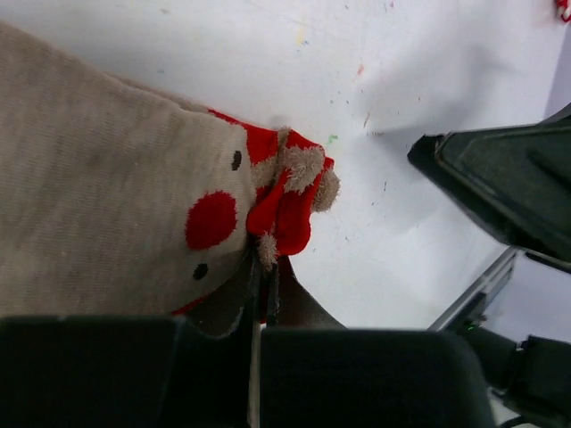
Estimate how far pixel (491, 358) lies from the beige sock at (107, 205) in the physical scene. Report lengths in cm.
Approx. 43.9 cm.
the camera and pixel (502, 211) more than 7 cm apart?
Yes.
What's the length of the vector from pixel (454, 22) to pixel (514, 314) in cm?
Approx. 62.8 cm.
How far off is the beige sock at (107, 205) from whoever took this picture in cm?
Approx. 9.3 cm.
